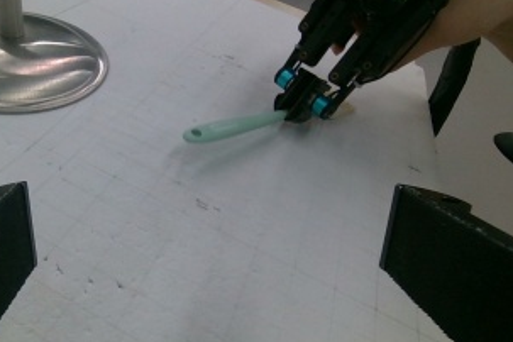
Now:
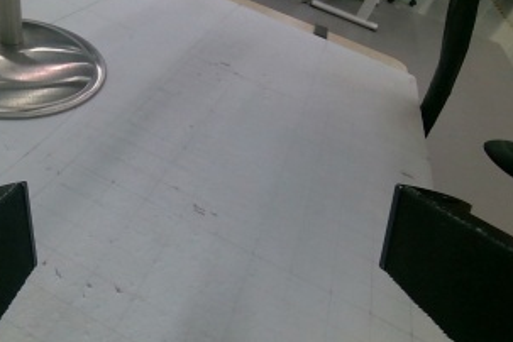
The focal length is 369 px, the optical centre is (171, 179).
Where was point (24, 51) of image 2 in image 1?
[25, 45]
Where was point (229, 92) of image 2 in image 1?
[233, 85]
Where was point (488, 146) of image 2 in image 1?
[498, 139]
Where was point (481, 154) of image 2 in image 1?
[492, 148]
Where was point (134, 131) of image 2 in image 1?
[136, 125]
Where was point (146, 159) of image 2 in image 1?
[148, 154]
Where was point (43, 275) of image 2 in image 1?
[44, 271]
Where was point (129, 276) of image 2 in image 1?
[131, 272]
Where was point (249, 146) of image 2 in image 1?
[253, 140]
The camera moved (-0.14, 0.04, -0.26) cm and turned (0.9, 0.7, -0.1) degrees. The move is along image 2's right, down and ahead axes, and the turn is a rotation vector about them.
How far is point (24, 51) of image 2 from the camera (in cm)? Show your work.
Match in image 1: (25, 45)
Lens distortion: small
Without the rotation = (25, 45) rotated by (-0.9, -0.7, 0.1) degrees = (21, 51)
Parallax in x = 21 − 24 = -3 px, too small to triangulate
Depth by eye ≈ 29.6 cm
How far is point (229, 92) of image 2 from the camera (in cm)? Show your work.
Match in image 1: (233, 85)
Lens distortion: small
Without the rotation = (233, 85) rotated by (-0.9, -0.7, 0.1) degrees = (228, 91)
Parallax in x = 228 − 229 = -1 px, too small to triangulate
Depth by eye ≈ 34.1 cm
